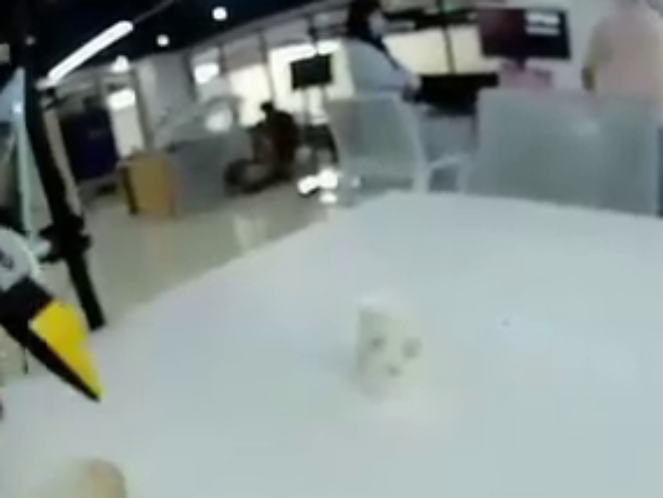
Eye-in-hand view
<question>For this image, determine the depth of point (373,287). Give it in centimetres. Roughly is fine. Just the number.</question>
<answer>67</answer>
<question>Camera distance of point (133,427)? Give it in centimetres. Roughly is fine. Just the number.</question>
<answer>42</answer>
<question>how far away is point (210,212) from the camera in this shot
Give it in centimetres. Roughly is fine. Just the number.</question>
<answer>513</answer>
